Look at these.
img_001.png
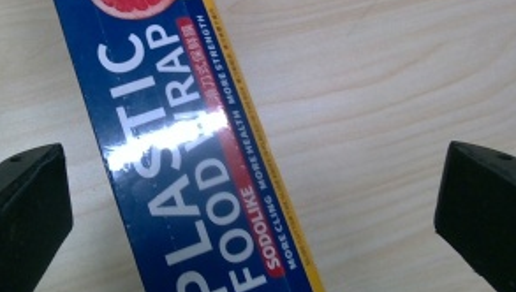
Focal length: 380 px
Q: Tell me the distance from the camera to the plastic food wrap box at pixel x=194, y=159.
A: 0.112 m
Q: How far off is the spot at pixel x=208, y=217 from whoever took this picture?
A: 0.110 m
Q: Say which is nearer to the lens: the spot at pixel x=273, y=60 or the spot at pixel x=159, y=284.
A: the spot at pixel x=159, y=284
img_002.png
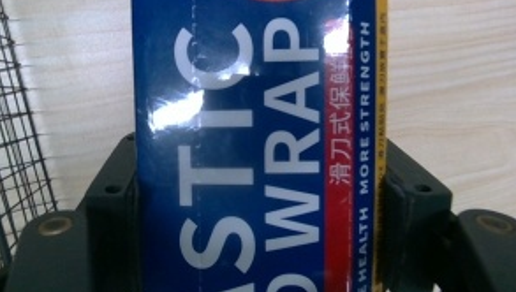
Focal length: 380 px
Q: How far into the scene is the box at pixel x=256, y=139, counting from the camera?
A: 0.072 m
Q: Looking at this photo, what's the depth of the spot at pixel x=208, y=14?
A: 0.069 m
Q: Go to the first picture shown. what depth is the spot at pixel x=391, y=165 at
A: 0.194 m
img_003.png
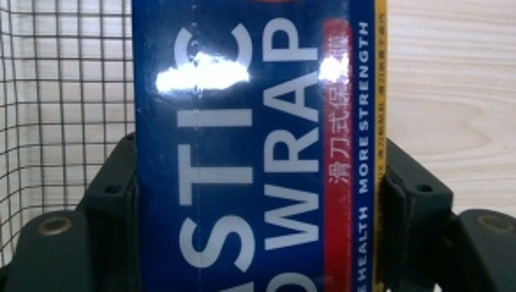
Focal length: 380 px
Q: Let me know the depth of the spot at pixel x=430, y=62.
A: 0.266 m
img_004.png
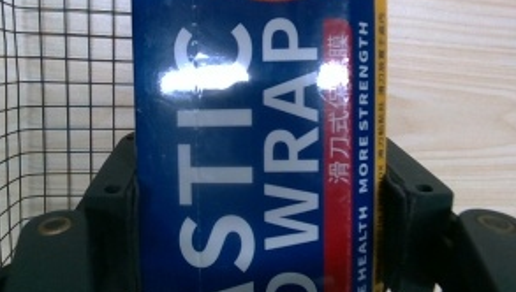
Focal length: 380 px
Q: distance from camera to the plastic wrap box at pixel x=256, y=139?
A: 0.074 m
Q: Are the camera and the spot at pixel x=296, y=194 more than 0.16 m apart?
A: nope
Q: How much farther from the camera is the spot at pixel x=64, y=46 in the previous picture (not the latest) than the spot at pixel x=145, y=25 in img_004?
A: 0.142 m
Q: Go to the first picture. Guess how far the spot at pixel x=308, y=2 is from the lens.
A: 0.196 m
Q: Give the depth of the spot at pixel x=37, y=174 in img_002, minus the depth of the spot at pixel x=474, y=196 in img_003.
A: -0.091 m
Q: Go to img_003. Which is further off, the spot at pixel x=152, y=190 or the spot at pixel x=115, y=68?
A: the spot at pixel x=115, y=68
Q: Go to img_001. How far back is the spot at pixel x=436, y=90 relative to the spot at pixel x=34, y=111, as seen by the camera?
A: 0.059 m
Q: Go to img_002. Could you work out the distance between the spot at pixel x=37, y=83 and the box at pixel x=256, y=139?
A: 0.176 m
